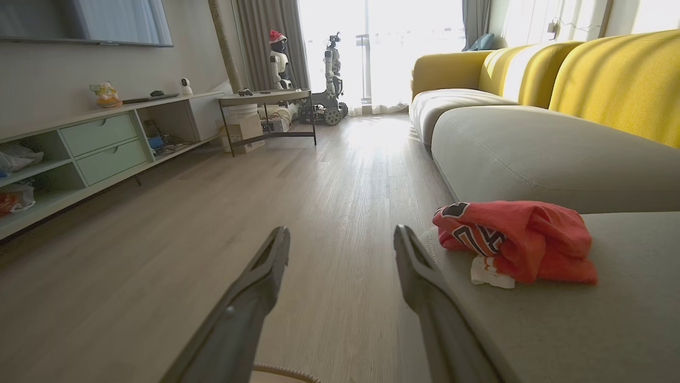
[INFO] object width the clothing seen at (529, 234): 8.4 centimeters
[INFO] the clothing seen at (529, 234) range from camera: 27.4 centimeters
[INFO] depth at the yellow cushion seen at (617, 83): 94.2 centimeters
